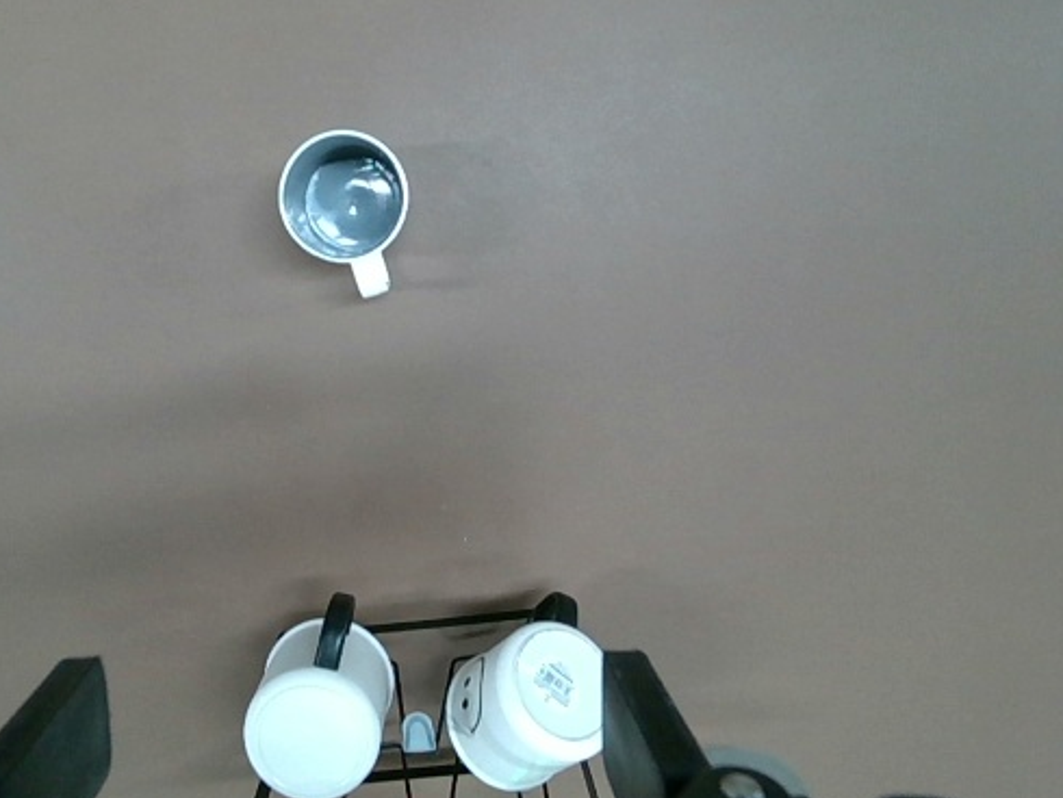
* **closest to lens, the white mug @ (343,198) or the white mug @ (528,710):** The white mug @ (528,710)
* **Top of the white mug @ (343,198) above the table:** 0.063 m
